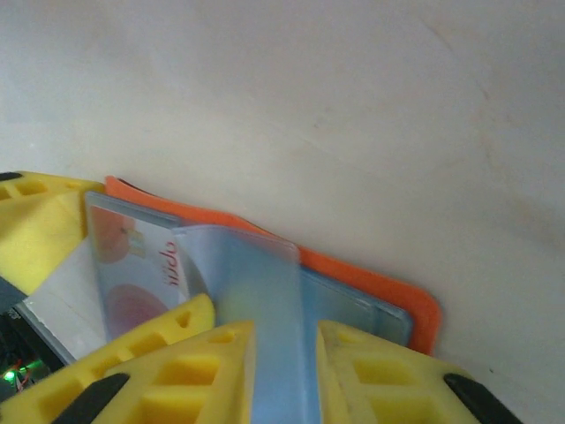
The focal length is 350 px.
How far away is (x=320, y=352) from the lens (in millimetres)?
85

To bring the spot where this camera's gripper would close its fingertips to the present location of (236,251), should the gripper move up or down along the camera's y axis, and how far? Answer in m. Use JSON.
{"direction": "up", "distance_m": 0.021}

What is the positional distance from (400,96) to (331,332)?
57 mm

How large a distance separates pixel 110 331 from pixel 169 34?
149 mm

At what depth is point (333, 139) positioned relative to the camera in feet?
0.30

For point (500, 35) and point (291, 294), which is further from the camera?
point (291, 294)

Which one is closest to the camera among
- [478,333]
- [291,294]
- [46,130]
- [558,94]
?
[558,94]

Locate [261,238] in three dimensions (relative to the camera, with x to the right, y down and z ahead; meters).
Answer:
(-0.006, 0.009, 0.110)

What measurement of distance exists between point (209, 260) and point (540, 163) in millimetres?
98

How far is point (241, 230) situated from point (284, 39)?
5.9 centimetres

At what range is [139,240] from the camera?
5.54 inches

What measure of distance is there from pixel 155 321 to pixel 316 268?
0.05 meters

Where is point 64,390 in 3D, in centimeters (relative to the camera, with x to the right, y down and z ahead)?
(-5.5, 4.5, 8.7)

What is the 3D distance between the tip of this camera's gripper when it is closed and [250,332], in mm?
14

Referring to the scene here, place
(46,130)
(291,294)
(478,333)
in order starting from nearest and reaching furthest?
(478,333)
(291,294)
(46,130)

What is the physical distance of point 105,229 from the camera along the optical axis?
15.0 cm

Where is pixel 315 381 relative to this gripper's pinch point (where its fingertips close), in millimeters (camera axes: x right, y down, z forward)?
(10, 20, 15)

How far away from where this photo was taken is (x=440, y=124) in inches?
3.01

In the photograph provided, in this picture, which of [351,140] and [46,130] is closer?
[351,140]

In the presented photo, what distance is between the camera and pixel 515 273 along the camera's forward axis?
2.99 inches

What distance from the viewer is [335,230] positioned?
0.10 meters

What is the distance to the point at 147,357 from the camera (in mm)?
71

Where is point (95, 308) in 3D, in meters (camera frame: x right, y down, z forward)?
(-0.117, 0.061, 0.218)

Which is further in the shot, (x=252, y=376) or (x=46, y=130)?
(x=46, y=130)

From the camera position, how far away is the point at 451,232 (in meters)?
0.08

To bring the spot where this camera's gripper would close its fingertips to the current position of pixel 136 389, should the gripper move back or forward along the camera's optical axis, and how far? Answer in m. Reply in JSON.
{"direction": "back", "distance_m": 0.035}

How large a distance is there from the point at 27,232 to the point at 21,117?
10.5 centimetres
